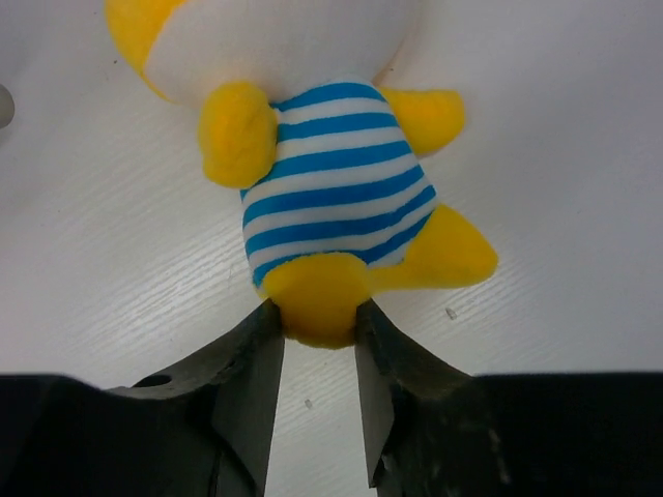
The additional distance from the camera to the point at x=483, y=120, beyond the blue-striped yellow toy at x=336, y=192, is 69 mm.
The camera is separated from the point at x=205, y=56 by 119 mm.
Along the camera's viewing axis, the point at x=530, y=207 is 207 mm out.
For the point at x=306, y=449 versus the point at x=252, y=463, the deeper object is the point at x=306, y=449.
In this image, the depth of the point at x=536, y=232 is roughly 208 mm.
From the lens, the point at x=635, y=212 is about 205 mm away.
